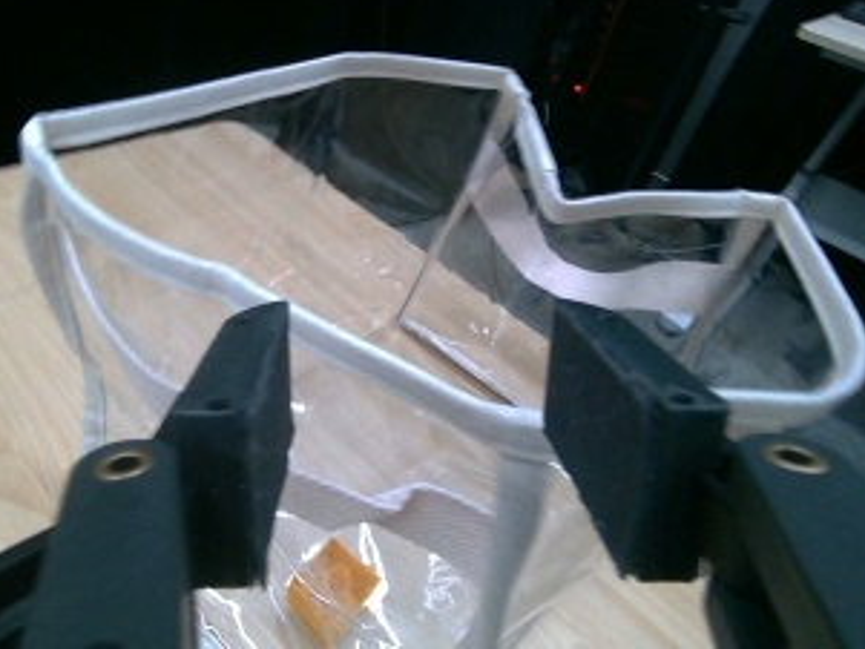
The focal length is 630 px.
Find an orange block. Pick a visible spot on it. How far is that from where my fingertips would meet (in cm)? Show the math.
Where the fingertips would meet: pixel (419, 341), depth ~ 11.2 cm
Orange block: pixel (334, 584), depth ~ 30.7 cm
Ahead = object depth - fingertip depth = 30.7 - 11.2 = 19.5 cm
Right of the fingertips ~ -2.6 cm
Down from the fingertips ~ 13.2 cm
Total distance = sqrt(ahead**2 + right**2 + down**2) = sqrt(19.5**2 + (-2.6)**2 + 13.2**2) = 23.7 cm
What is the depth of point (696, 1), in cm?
136.8
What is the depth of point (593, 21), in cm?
188.6
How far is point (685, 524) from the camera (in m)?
0.072
